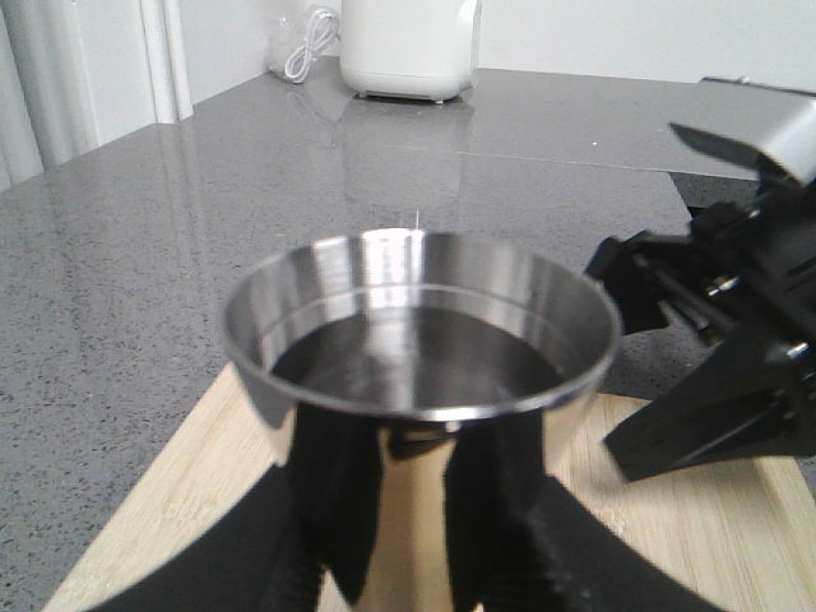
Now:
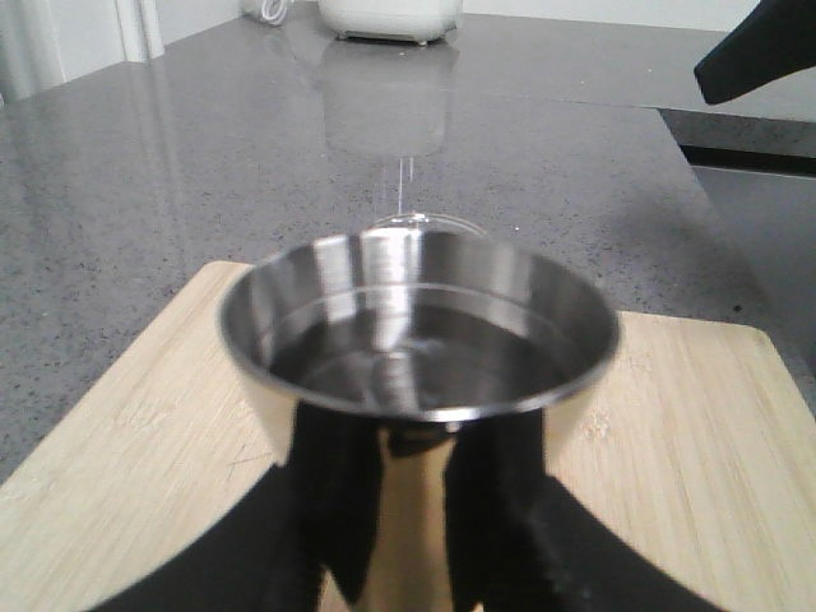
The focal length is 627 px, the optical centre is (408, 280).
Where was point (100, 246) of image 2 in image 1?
[139, 323]
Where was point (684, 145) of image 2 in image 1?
[693, 208]
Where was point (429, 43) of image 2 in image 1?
[445, 102]
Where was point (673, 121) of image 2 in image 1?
[684, 184]
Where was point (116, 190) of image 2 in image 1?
[152, 262]
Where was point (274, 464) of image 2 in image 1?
on the gripper
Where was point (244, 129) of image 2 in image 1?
[270, 195]
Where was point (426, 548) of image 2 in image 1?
moved
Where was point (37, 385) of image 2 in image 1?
[86, 471]
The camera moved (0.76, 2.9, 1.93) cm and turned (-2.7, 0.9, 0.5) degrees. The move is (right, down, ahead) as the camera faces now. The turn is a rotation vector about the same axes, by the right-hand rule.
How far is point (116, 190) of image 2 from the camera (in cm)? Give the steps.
Match in image 1: (152, 262)
Lens distortion: small
Corrected for the turn = (152, 262) rotated by (2.7, -0.9, -0.5) degrees = (140, 234)
Disparity in y = 234 − 190 = 44 px
Pixels from centre = 234 − 280 = -46 px
Depth = (focal length × move down − pixels from centre × move ahead) / disparity = (627 × 2.9 − (-46) × 1.93) / 44 = (1818.3 − (-88.78)) / 44 = 1907.08 / 44 = 43.3 cm
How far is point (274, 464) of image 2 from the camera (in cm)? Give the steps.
Match in image 1: it moves with the camera, so can't triangulate
Estimated depth ≈ 9.1 cm
